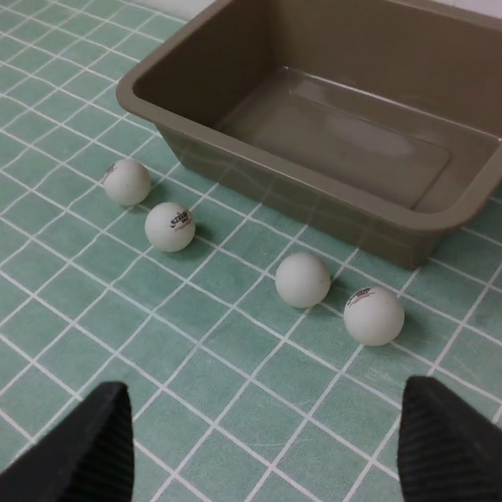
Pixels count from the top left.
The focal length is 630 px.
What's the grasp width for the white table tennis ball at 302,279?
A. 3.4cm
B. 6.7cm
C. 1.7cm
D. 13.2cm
A.
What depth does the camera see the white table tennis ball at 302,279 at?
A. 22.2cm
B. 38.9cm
B.
